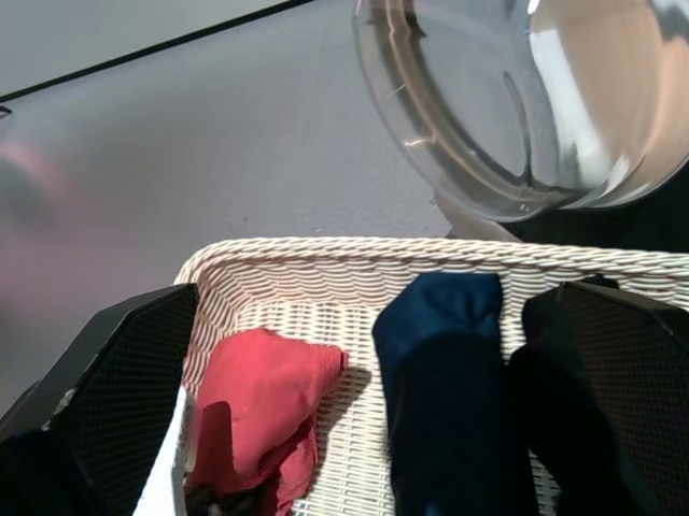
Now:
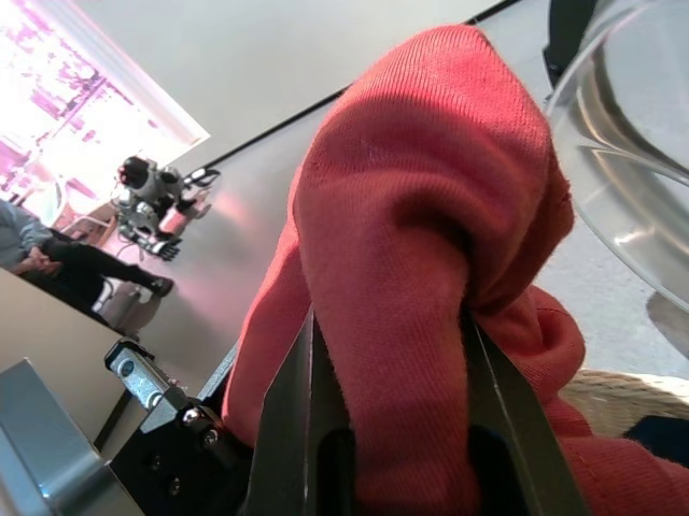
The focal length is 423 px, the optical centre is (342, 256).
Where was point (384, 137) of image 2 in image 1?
moved
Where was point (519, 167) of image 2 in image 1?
moved
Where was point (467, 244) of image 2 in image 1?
moved
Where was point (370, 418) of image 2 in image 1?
moved
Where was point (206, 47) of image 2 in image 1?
out of view
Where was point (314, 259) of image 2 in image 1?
moved
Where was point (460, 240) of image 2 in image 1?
moved
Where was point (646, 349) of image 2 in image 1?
hidden
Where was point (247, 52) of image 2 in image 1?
out of view
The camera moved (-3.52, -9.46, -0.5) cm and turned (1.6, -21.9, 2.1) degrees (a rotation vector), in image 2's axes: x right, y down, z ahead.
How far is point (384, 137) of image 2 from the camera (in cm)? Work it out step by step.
Match in image 1: it moved, so can't triangulate
Depth by eye ~ 8.0 cm
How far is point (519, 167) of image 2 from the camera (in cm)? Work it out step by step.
Match in image 1: it moved, so can't triangulate
Depth by eye ~ 7.7 cm
